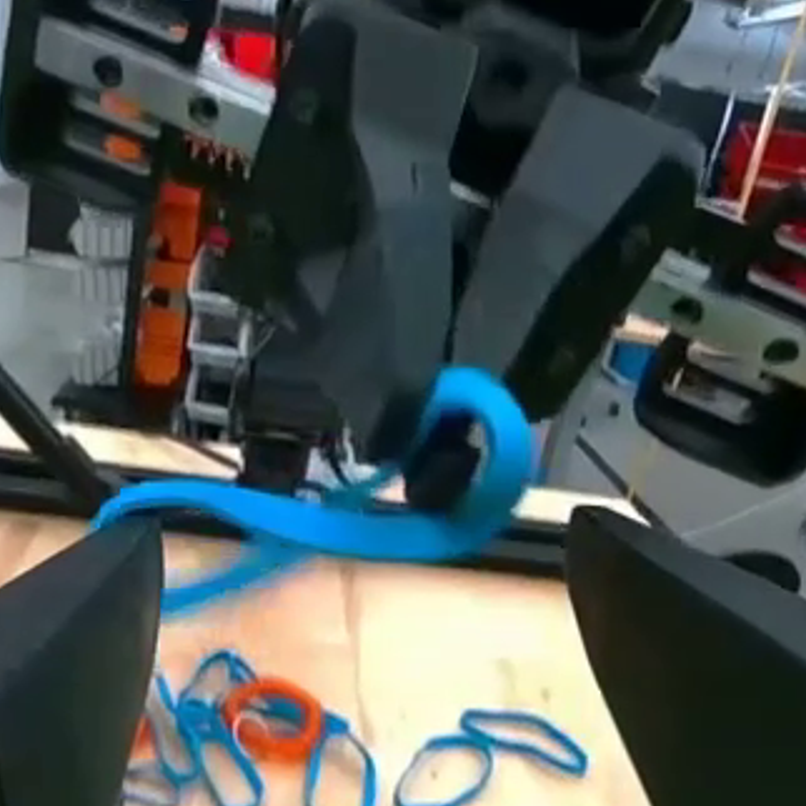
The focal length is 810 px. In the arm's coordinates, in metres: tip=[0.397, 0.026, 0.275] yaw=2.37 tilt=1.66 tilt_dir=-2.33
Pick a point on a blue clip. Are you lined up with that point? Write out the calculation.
Blue clip: at (476, 719)
Going straight down, the gripper lands at: (361, 538)
Gap right in the picture ≈ 0.142 m
Gap up in the picture ≈ 0.321 m (measured in the arm's xy plane; from this camera angle, the point appears below the landing spot)
Picture right, in the arm's axes = (cos(yaw), sin(yaw)) = (cos(2.37), sin(2.37)) = (-0.717, 0.697)
Picture up, in the arm's axes = (-sin(yaw), cos(yaw)) = (-0.697, -0.717)
Move = gap right × picture right + gap up × picture up = 0.142 × (-0.717, 0.697) + 0.321 × (-0.697, -0.717) = (-0.326, -0.131) m
Goal = tip + move = (0.397, 0.026) + (-0.326, -0.131) = (0.071, -0.105) m
Length of the move = √((-0.326)² + (-0.131)²) = 0.351 m
Lined up (within 0.02 m)? 0.351 ≥ 0.02, so no
